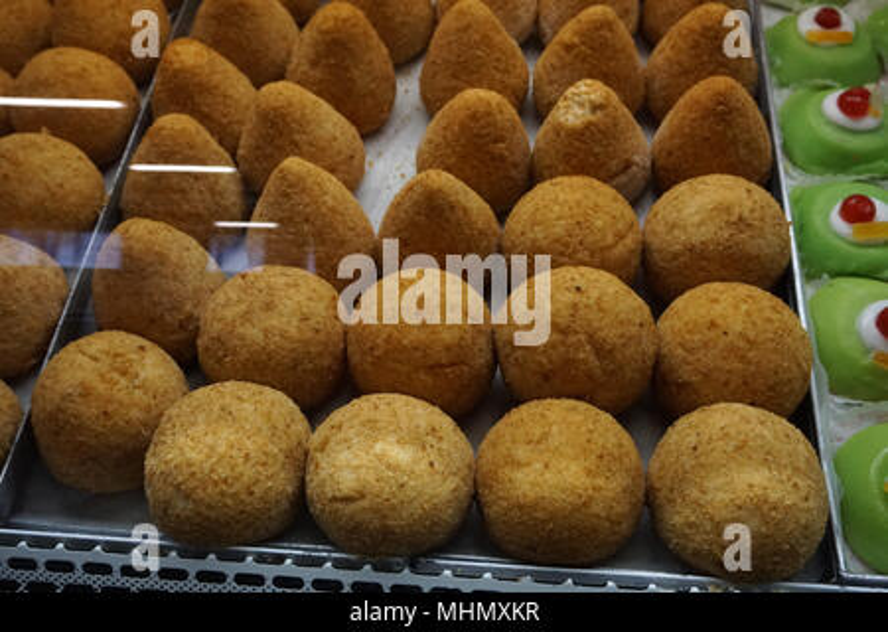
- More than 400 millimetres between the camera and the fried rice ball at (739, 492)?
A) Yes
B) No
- A)
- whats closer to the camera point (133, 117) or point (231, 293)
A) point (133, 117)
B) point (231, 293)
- B)
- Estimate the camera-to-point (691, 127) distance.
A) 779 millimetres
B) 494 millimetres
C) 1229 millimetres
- A)
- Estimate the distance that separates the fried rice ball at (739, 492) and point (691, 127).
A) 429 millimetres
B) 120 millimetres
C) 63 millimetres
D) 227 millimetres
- D)
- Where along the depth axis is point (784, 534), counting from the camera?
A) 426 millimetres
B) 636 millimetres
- B)
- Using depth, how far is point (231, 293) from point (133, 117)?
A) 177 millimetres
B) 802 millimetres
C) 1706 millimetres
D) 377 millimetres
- A)
